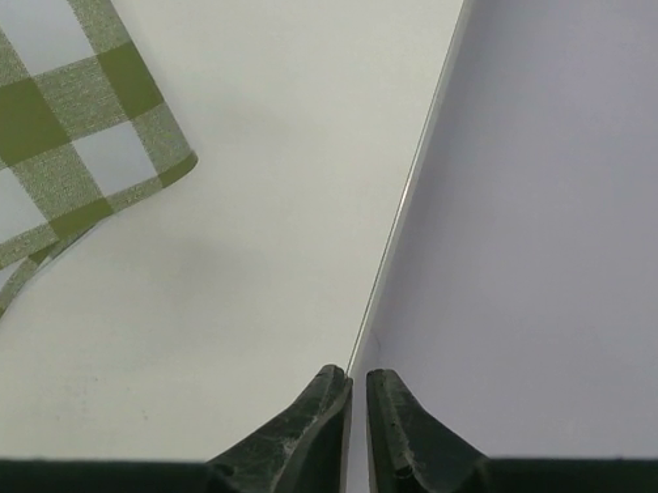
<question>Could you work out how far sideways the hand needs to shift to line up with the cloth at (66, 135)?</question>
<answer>Left: 124 mm</answer>
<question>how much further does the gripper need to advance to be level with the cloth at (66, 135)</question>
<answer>109 mm</answer>
